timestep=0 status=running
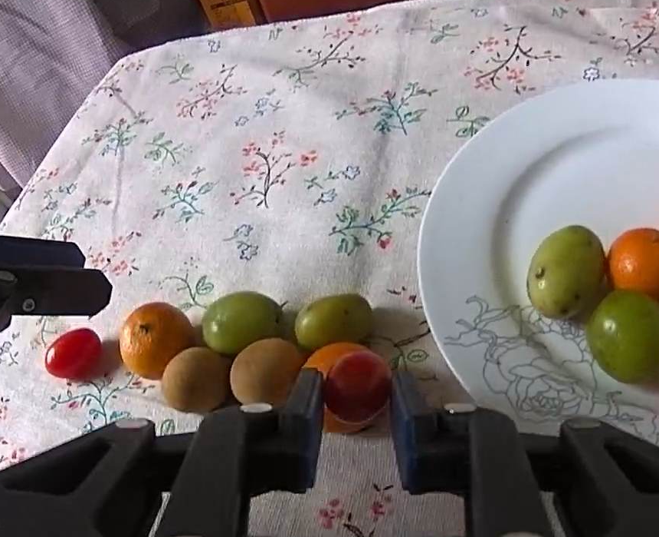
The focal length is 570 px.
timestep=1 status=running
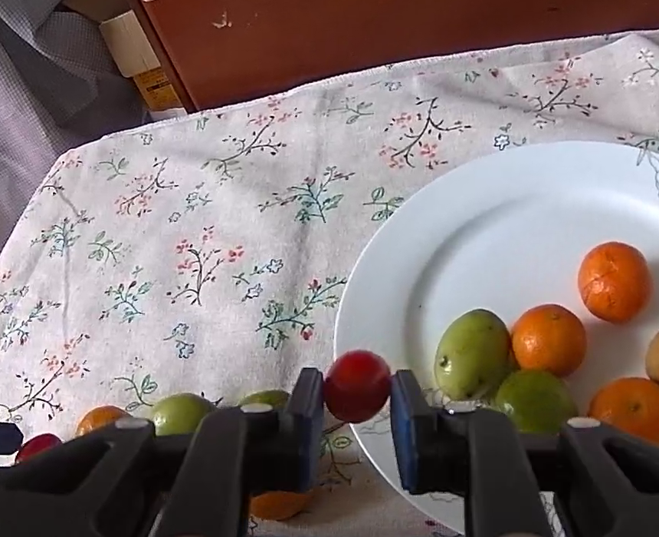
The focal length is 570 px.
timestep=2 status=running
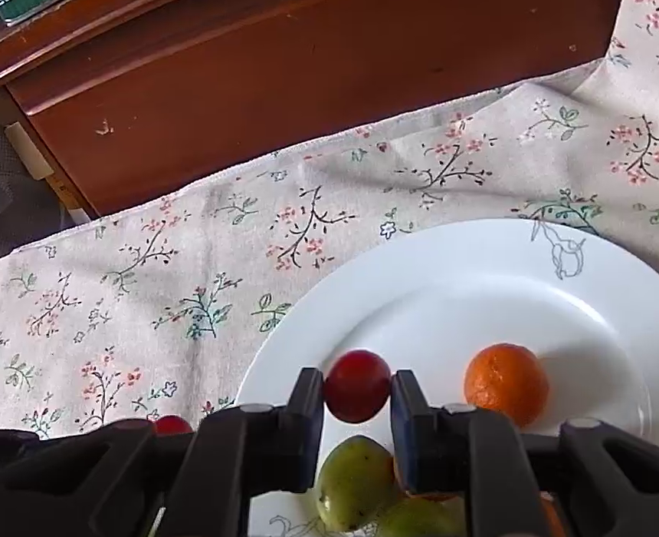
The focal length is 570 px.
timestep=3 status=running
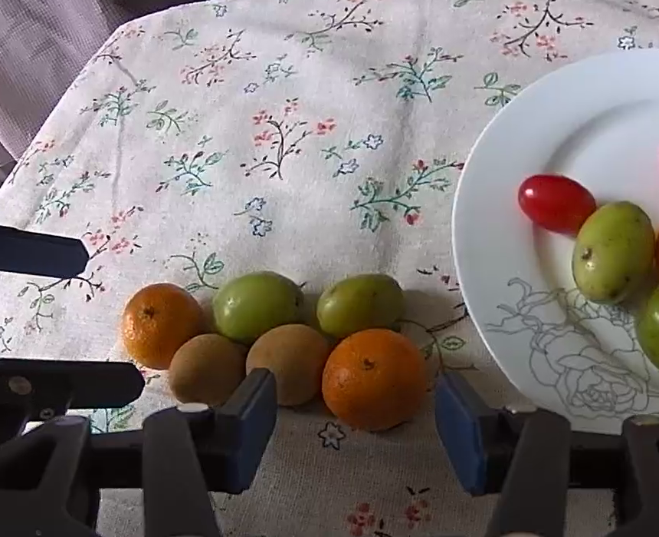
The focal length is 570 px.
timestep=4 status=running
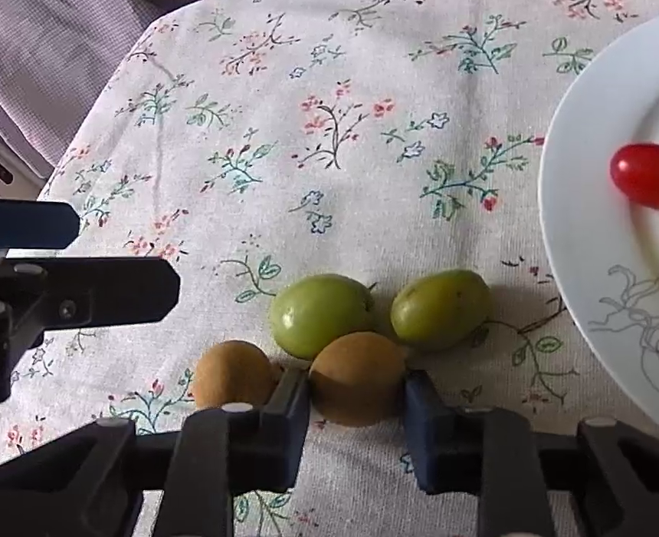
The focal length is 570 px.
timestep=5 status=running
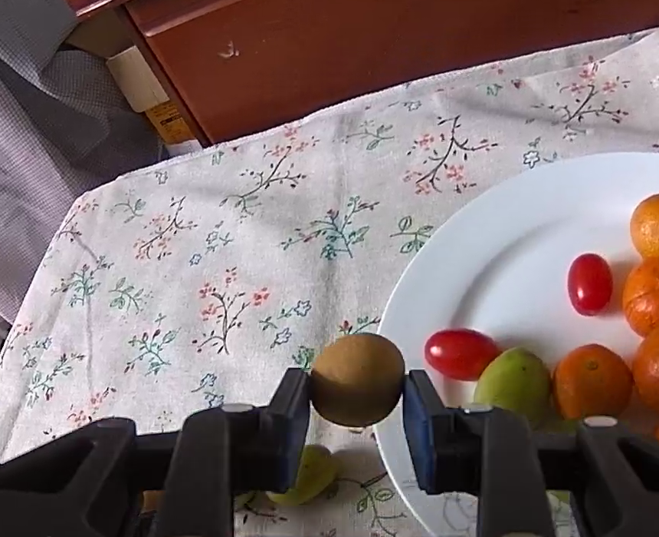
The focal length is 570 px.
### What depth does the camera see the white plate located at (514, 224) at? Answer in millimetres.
259

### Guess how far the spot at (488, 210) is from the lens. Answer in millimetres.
266

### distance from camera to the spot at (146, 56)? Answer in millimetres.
396

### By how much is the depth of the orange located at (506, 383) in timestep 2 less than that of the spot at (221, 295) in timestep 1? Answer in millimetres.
109

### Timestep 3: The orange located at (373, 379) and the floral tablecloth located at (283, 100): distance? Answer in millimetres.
189

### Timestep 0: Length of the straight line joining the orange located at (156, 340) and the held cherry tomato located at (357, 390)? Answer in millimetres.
120

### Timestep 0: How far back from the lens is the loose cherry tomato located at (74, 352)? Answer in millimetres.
248

